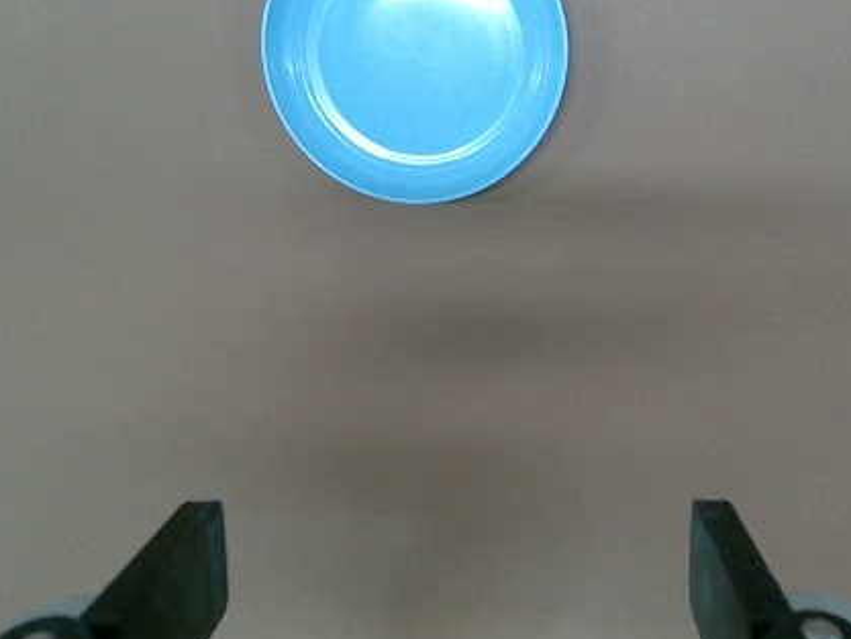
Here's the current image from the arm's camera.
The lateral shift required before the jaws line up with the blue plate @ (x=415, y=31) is five centimetres to the left.
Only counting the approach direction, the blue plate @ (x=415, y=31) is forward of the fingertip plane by thirty-seven centimetres.
